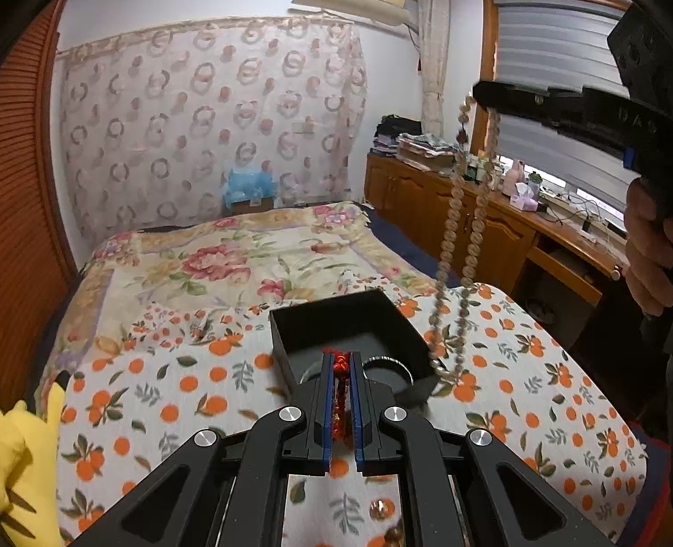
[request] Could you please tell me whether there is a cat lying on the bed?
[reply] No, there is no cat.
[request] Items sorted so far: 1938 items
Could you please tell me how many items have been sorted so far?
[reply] 1938 items
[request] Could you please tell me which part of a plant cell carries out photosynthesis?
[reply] Photosynthesis takes place in the chloroplasts.
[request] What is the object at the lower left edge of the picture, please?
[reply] It is a yellow, soft-looking plush toy, only partly in view.
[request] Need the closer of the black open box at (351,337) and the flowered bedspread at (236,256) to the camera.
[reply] the black open box
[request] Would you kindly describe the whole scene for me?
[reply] This is a bedroom with a bed covered in patterned fabrics, and an open dark box rests on it. Dark gripper jaws reach in from the bottom, while another gripper at the right holds up a long string of beads. Wooden furniture, a window with a blind and a pale patterned curtain surround the bed.
